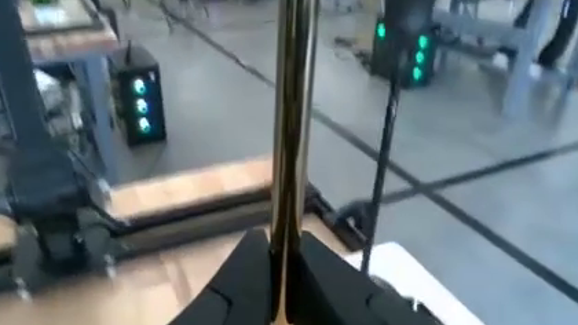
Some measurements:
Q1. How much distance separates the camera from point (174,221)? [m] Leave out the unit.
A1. 0.64

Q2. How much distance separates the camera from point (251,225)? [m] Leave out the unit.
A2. 0.66

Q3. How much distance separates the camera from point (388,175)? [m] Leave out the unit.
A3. 2.49

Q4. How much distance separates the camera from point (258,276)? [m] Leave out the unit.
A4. 0.08

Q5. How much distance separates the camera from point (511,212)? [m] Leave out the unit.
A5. 2.23

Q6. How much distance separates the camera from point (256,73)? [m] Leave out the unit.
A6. 3.84

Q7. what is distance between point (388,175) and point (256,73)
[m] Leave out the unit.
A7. 1.79

